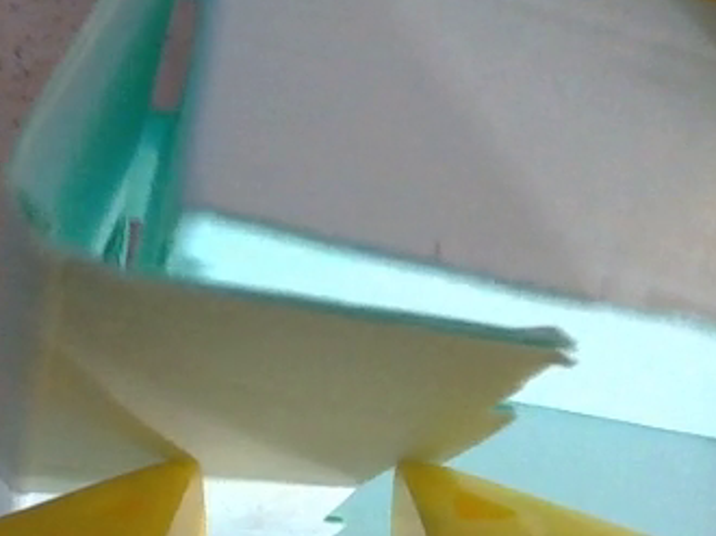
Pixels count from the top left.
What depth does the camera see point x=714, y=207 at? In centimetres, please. It's 7.3 cm away.
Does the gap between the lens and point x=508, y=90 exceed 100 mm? no
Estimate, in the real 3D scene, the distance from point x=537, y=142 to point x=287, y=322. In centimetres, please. That's roughly 2.5 cm.
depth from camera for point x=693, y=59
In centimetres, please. It's 7.8 cm away.
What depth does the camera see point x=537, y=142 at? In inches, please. The camera is 2.7 in from point x=537, y=142.
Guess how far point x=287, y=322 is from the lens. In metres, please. 0.068 m.
